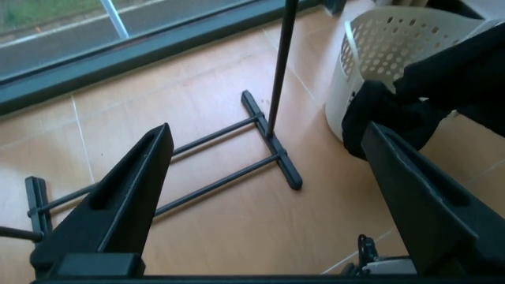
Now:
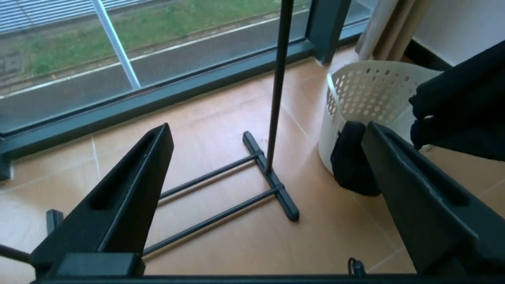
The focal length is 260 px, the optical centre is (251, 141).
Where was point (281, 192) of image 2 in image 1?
[283, 158]
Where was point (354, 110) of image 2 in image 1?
[368, 67]
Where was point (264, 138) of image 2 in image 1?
[265, 98]
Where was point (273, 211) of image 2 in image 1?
[274, 179]
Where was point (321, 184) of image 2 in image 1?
[327, 151]
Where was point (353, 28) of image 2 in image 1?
out of view
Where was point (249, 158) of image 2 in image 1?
[248, 121]
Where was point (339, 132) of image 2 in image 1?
[354, 94]
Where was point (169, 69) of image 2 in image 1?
[156, 17]
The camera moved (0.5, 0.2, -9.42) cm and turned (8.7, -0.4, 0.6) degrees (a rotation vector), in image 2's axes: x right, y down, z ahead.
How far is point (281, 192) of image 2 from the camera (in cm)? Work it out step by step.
Match in image 1: (283, 158)
Lens distortion: small
Without the rotation = (283, 158) rotated by (-8.7, 0.4, -0.6) degrees = (286, 198)
Disparity in y = 198 - 192 = 6 px, too small to triangulate
Depth by eye ≈ 88.7 cm
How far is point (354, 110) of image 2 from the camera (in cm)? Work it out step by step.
Match in image 1: (368, 67)
Lens distortion: small
Without the rotation = (368, 67) rotated by (-8.7, 0.4, -0.6) degrees = (366, 107)
Disparity in x = 366 - 354 = 12 px
Pixels from centre = 366 - 251 = 115 px
Depth = (focal length · move right - pixels from centre · move ahead) / disparity = (260 · 0.5 - 115 · (-9.42)) / 12 = (130 - (-1083.3)) / 12 = 1213.3 / 12 = 101.1 cm
